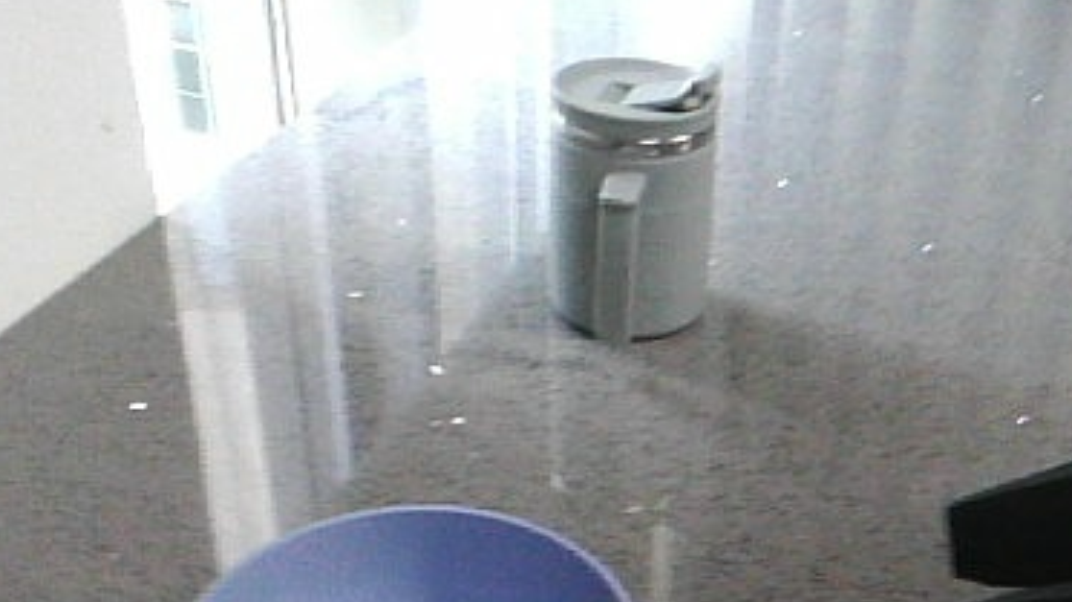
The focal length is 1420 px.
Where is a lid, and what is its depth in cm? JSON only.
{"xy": [626, 99], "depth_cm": 70.6}
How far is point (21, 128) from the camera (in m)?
0.68
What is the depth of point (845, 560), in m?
0.62
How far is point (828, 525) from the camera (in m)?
0.64
